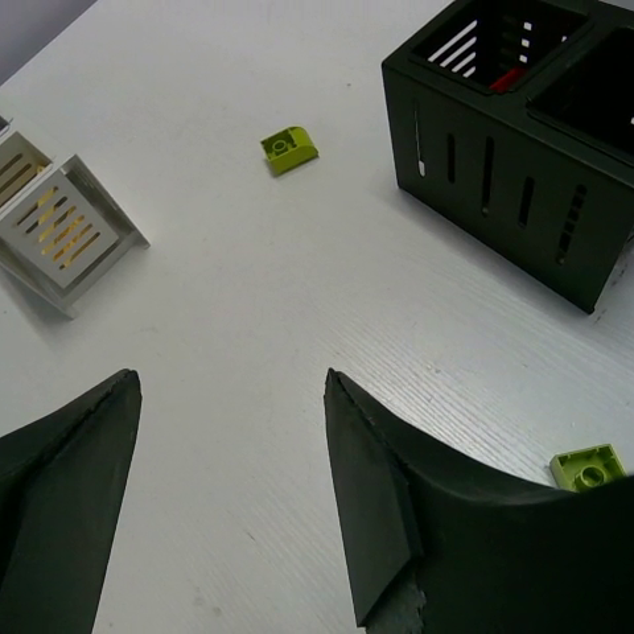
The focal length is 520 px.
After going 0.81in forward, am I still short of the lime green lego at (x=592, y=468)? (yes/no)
yes

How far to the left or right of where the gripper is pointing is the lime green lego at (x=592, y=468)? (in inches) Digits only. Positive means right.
+8

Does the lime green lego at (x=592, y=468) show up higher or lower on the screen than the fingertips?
lower

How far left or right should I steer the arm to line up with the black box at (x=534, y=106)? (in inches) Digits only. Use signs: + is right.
+7

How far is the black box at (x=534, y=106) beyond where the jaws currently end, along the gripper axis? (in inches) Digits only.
8

